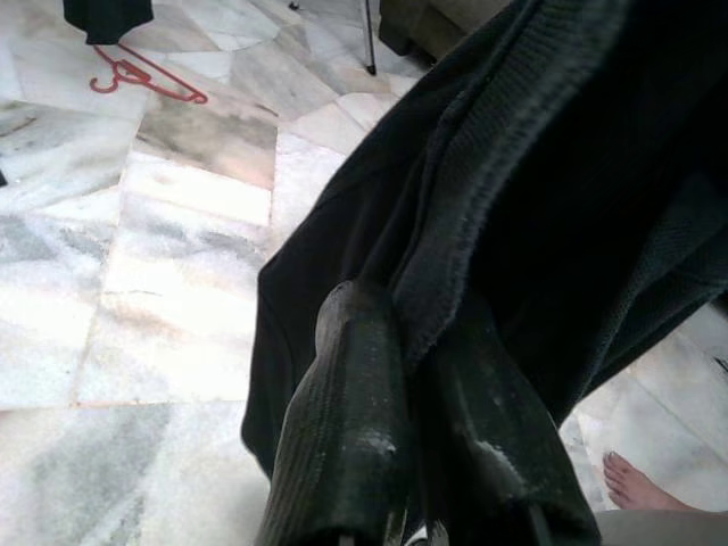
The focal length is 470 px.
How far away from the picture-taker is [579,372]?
0.090m

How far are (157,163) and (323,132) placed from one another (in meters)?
0.414

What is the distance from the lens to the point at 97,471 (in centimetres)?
60.0

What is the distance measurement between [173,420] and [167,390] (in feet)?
0.155

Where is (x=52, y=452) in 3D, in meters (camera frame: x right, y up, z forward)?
(-0.411, -0.230, 0.596)

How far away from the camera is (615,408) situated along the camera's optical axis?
0.948m

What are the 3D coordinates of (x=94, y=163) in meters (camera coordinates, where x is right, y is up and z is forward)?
(-0.526, 0.218, 0.876)

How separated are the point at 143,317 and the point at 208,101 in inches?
23.04

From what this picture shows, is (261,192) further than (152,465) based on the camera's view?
Yes

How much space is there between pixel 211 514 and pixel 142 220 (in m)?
0.525

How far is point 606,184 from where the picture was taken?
80 mm

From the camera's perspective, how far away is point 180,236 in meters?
0.851

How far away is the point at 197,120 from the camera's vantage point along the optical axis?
3.381 feet

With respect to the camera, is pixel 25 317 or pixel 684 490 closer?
pixel 25 317

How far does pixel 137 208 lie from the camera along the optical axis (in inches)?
33.56

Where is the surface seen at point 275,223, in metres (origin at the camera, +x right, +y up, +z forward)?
(-0.189, 0.108, 0.942)

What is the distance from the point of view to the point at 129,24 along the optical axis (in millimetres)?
933

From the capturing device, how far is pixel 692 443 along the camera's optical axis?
96.0cm

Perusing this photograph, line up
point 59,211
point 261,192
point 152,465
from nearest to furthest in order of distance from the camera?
1. point 152,465
2. point 59,211
3. point 261,192

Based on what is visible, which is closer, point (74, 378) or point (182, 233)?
point (74, 378)

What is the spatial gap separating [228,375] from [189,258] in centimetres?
23.7

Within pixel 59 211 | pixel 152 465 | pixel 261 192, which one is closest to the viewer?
pixel 152 465

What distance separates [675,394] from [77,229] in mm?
1274
